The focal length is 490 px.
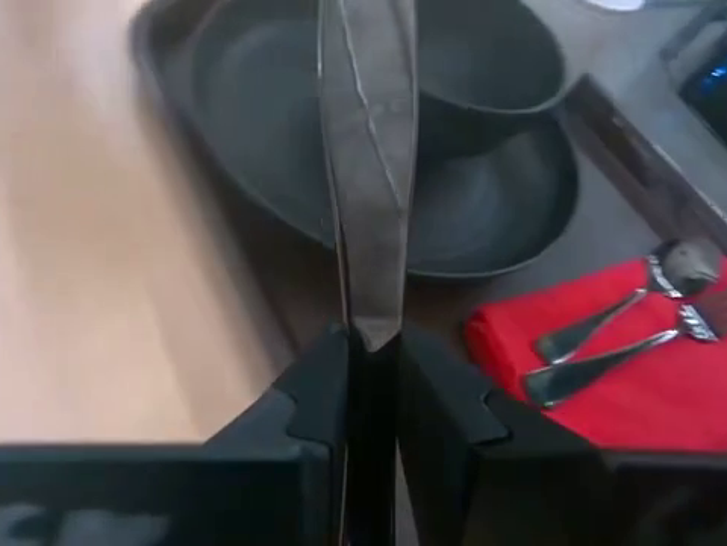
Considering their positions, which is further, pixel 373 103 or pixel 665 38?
pixel 665 38

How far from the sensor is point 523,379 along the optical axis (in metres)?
0.26

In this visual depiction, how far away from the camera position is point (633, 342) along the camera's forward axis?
0.979 feet

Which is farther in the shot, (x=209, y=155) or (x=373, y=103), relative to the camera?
(x=209, y=155)

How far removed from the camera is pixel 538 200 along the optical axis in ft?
1.08

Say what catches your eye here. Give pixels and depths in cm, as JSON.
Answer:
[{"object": "shiny spoon", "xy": [648, 288], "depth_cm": 33.1}, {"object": "knife", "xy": [368, 152], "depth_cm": 8.7}]

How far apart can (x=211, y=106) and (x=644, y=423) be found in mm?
285

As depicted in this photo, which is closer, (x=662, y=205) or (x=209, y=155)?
(x=209, y=155)

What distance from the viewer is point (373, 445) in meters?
0.09

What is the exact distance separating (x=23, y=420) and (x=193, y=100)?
0.560ft

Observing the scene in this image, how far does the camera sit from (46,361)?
0.20m

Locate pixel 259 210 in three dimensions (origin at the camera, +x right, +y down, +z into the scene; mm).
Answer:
(-49, -30, 228)

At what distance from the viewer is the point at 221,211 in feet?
0.87

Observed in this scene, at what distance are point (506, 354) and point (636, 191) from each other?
222 mm

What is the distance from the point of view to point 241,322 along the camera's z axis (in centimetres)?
23.5

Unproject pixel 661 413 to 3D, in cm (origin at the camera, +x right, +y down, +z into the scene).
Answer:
(15.4, 7.3, 26.6)

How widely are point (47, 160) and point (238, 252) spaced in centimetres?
11.4

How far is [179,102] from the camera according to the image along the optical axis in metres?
0.28
